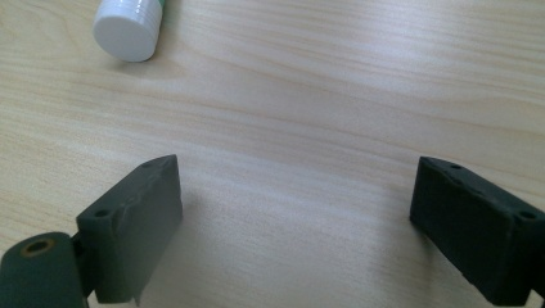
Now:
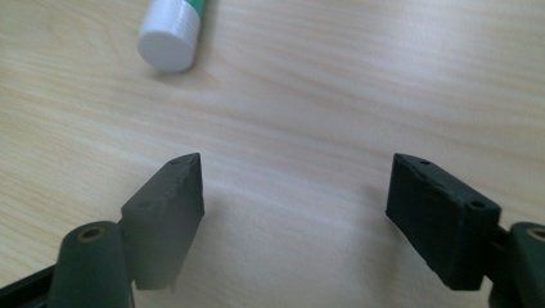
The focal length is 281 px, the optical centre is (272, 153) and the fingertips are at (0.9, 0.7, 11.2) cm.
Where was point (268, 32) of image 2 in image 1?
[235, 18]
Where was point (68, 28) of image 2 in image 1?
[21, 22]
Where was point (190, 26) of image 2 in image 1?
[150, 12]
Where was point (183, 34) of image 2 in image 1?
[143, 20]
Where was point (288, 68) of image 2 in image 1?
[258, 53]
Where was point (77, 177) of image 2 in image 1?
[32, 175]
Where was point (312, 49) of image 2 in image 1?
[284, 33]
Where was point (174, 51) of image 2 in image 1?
[135, 40]
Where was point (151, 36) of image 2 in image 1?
[107, 22]
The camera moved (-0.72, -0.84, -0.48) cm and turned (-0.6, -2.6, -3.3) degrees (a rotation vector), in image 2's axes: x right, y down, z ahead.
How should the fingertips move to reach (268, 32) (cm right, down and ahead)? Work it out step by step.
In image 1: (235, 18)
Lens distortion: small
Corrected for the turn = (235, 18) rotated by (0.6, 2.6, 3.3) degrees = (256, 13)
Disparity in y = 13 - 32 = -19 px
Pixels from centre = 13 - 153 = -140 px
Depth = (focal length * move down - pixels from centre * move ahead) / disparity = (281 * (-0.84) - (-140) * (-0.48)) / (-19) = (-236.04 - 67.2) / (-19) = -303.24 / (-19) = 16.0 cm
Right of the camera = (x - centre x) * depth / focal length = (268 - 272) * 16.0 / 281 = -0.2 cm
Down from the camera = (y - centre y) * depth / focal length = (32 - 153) * 16.0 / 281 = -6.9 cm
From the fingertips = (right, down, depth) - fingertips = (-0.2, -6.9, 16.0) - (0.9, 0.7, 11.2) = (-1.1, -7.6, 4.8) cm
Between the fingers? no
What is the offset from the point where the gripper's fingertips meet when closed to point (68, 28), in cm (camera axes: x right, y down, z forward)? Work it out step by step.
In image 1: (21, 22)
Lens distortion: small
Corrected for the turn = (21, 22) rotated by (0.6, 2.6, 3.3) degrees = (49, 10)
Disparity in x = 49 - 68 = -19 px
Pixels from centre = 49 - 272 = -223 px
Depth = (focal length * move right - pixels from centre * move ahead) / disparity = (281 * (-0.72) - (-223) * (-0.48)) / (-19) = (-202.32 - 107.04) / (-19) = -309.36 / (-19) = 16.3 cm
Right of the camera ~ -12.0 cm
Down from the camera ~ -7.4 cm
From the fingertips = (right, down, depth) - fingertips = (-12.0, -7.4, 16.3) - (0.9, 0.7, 11.2) = (-12.9, -8.1, 5.1) cm
Between the fingers? no
